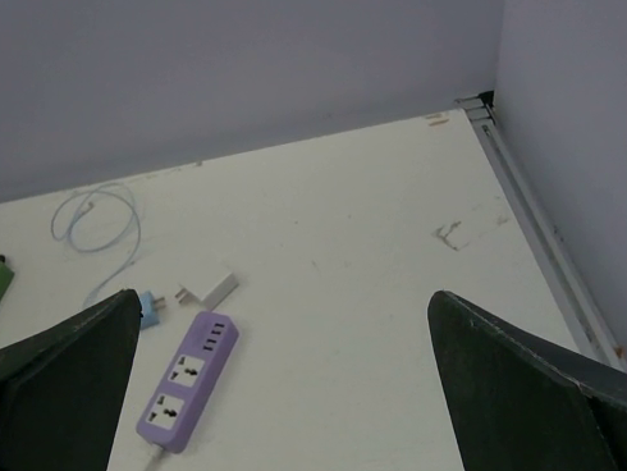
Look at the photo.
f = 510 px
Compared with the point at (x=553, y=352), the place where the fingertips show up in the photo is higher.
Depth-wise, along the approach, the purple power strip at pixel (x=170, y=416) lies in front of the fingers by 4.6 in.
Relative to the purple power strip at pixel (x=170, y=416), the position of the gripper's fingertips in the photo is higher.
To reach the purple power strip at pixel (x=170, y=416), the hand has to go left.
